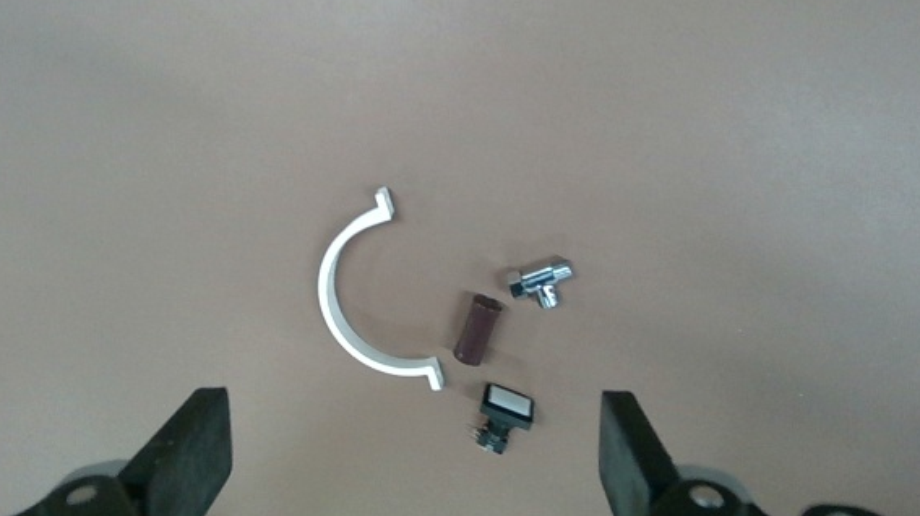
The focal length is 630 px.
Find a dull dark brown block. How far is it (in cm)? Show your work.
Position in the image: (477, 331)
Edges: (465, 364), (489, 297)
Apparent size = sqrt((489 - 465)^2 + (364 - 297)^2) = 71 px
Actual size: about 6.7 cm
Distance from the camera = focal length * actual size / apparent size = 630 * 6.7 / 71 = 59.5 cm
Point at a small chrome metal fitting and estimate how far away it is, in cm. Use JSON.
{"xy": [542, 279], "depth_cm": 57.6}
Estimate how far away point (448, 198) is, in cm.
59.1
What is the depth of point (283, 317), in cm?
63.0
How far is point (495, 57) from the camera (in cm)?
56.4
